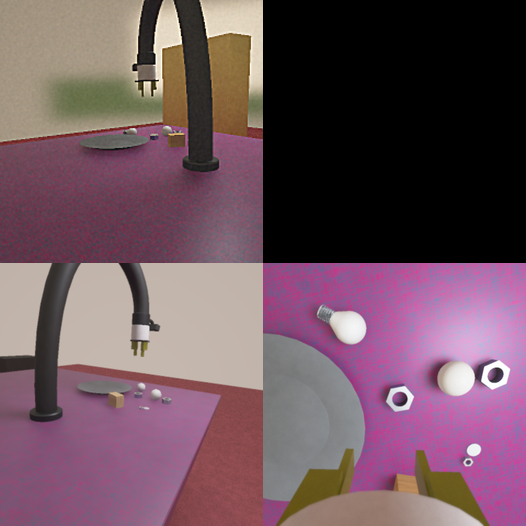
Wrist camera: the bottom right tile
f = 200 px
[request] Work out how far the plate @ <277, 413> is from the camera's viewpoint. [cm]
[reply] 27.6 cm
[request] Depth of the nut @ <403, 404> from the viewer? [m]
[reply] 0.275 m
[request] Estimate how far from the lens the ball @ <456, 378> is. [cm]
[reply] 23.5 cm
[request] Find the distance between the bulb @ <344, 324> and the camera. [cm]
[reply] 21.8 cm
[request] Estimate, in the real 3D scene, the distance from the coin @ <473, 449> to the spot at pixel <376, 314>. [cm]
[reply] 23.6 cm
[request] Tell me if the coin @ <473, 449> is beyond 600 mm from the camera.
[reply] no
